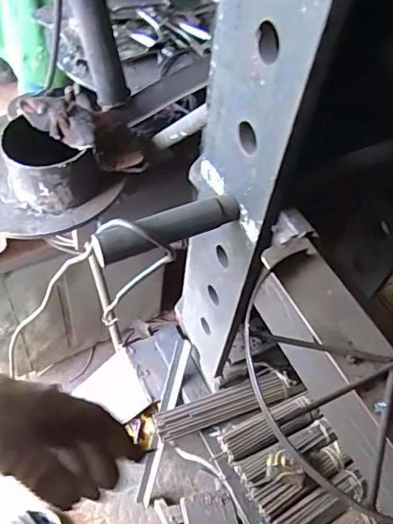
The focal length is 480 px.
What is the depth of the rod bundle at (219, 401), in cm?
90.9
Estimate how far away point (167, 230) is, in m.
0.492
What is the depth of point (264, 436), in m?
0.864
